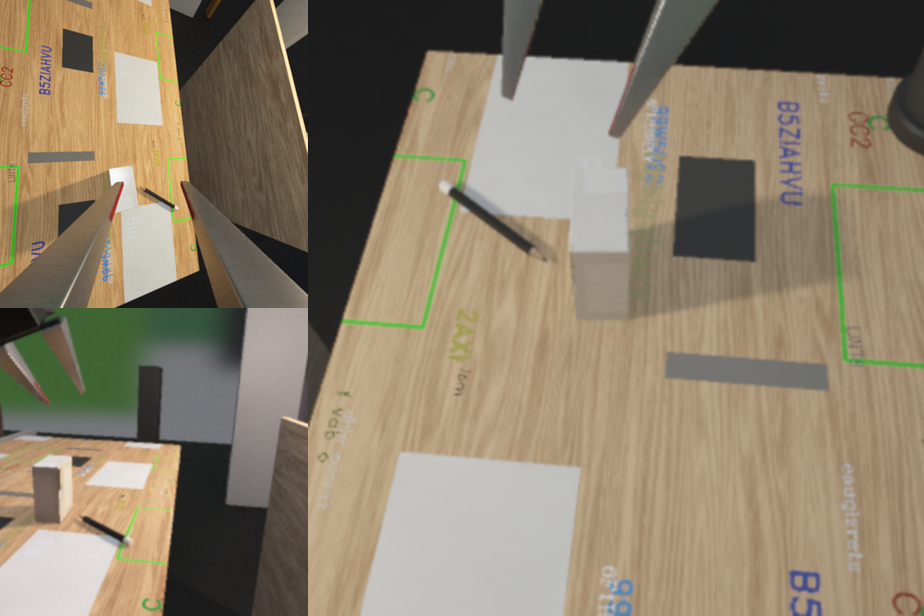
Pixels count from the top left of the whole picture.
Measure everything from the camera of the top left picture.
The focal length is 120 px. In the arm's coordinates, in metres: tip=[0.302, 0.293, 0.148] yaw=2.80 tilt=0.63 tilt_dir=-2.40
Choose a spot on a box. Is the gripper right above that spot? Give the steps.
Box: at (129, 188)
Going straight down, the gripper lands at: (134, 178)
Gap right in the picture ≈ -0.009 m
Gap up in the picture ≈ -0.015 m
Picture right, in the arm's axes = (cos(yaw), sin(yaw)) = (cos(2.80), sin(2.80)) = (-0.942, 0.335)
Picture up, in the arm's axes = (-sin(yaw), cos(yaw)) = (-0.335, -0.942)
Move = gap right · picture right + gap up · picture up = -0.009 · (-0.942, 0.335) + (-0.015) · (-0.335, -0.942) = (0.014, 0.011) m
New position = tip + move = (0.302, 0.293) + (0.014, 0.011) = (0.316, 0.304) m
Distance to move = √(0.014² + 0.011²) = 0.018 m
Lined up (within 0.02 m)? 0.018 < 0.02, so yes
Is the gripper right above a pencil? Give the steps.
Pencil: at (159, 198)
Going straight down, the gripper lands at: (134, 178)
Gap right in the picture ≈ 0.076 m
Gap up in the picture ≈ -0.050 m
Picture right, in the arm's axes = (cos(yaw), sin(yaw)) = (cos(2.80), sin(2.80)) = (-0.942, 0.335)
Picture up, in the arm's axes = (-sin(yaw), cos(yaw)) = (-0.335, -0.942)
Move = gap right · picture right + gap up · picture up = 0.076 · (-0.942, 0.335) + (-0.050) · (-0.335, -0.942) = (-0.055, 0.073) m
New position = tip + move = (0.302, 0.293) + (-0.055, 0.073) = (0.247, 0.366) m
Distance to move = √((-0.055)² + 0.073²) = 0.091 m
Lined up (within 0.02 m)? 0.091 ≥ 0.02, so no
